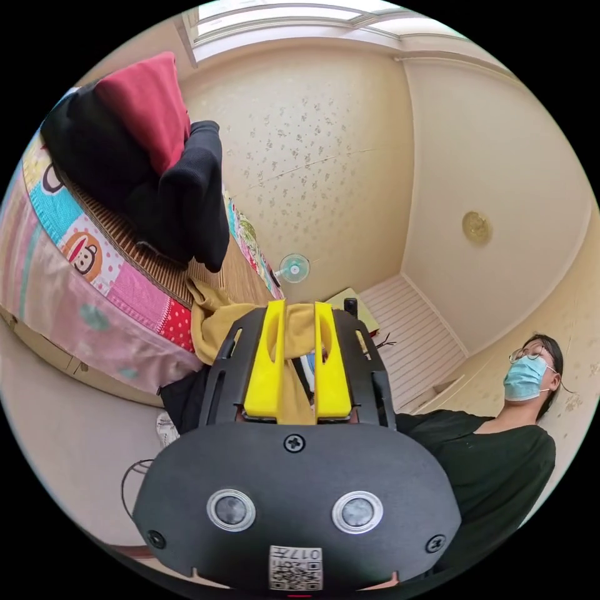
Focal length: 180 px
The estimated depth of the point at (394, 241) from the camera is 2.54 metres.
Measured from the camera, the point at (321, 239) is 2.15 metres away.
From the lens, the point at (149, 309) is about 0.24 metres away.
